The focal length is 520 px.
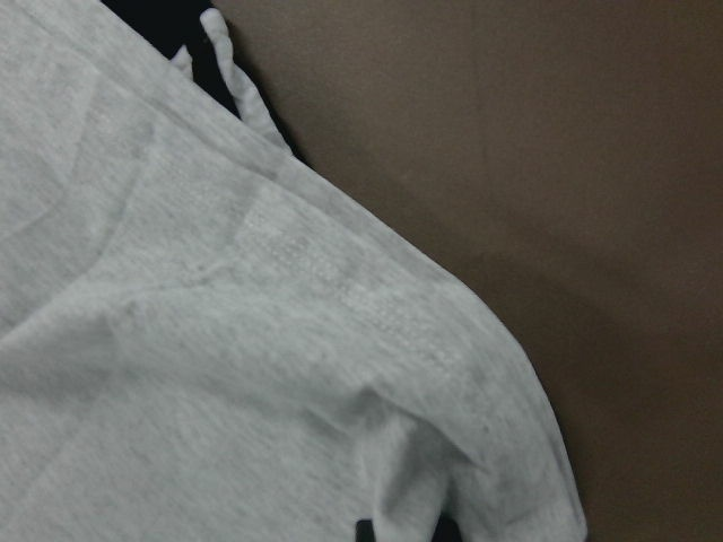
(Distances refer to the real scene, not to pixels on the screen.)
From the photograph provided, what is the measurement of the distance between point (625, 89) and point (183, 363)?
15.8 cm

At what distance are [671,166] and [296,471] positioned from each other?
5.68 inches

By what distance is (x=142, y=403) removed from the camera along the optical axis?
0.177 metres

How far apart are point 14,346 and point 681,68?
22.8 cm

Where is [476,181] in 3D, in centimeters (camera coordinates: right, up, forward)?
(3.5, 2.7, 16.2)

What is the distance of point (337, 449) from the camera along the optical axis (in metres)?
0.160

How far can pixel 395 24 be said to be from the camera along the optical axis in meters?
0.170

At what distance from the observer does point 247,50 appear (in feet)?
0.595

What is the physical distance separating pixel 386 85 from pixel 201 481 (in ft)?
0.470

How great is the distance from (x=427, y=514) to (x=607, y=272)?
86mm

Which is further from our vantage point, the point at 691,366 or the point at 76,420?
the point at 76,420

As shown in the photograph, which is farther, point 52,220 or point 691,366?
point 52,220

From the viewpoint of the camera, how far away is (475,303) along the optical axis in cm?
15.0

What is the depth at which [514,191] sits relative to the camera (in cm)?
15.9

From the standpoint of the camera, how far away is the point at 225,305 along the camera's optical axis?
0.524ft

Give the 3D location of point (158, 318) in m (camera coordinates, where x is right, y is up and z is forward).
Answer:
(-0.063, -0.015, 0.162)

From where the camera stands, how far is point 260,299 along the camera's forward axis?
159 mm

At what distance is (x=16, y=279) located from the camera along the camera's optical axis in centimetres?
18.3

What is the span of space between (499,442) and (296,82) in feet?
0.427

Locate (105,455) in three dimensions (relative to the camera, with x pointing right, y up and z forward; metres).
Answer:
(-0.089, -0.065, 0.181)

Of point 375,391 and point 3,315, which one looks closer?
point 375,391
